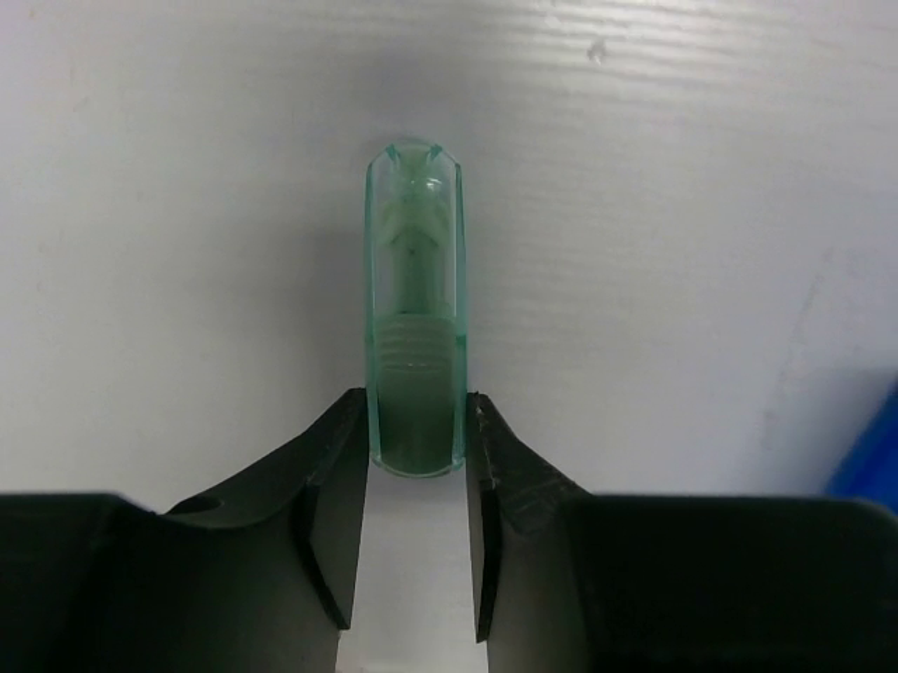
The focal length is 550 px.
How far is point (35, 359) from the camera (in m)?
0.157
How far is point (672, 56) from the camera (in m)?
0.116
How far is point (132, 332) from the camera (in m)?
0.152
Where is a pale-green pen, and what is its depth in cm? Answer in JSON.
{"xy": [414, 351], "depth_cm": 13.6}
